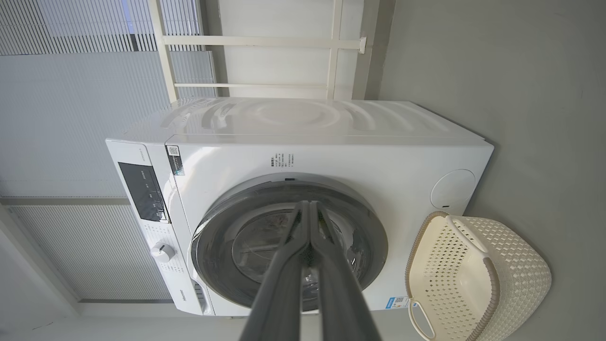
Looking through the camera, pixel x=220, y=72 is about 120.7 cm away.
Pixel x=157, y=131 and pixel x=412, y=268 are 69.0 cm apart.
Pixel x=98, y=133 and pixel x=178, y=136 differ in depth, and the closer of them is pixel x=178, y=136.
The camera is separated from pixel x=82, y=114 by 136.4 cm.
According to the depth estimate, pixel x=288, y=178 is 46.0 cm from the camera.
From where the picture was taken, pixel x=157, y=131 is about 48.2 cm away.
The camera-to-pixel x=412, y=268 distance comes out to 60.6 cm.
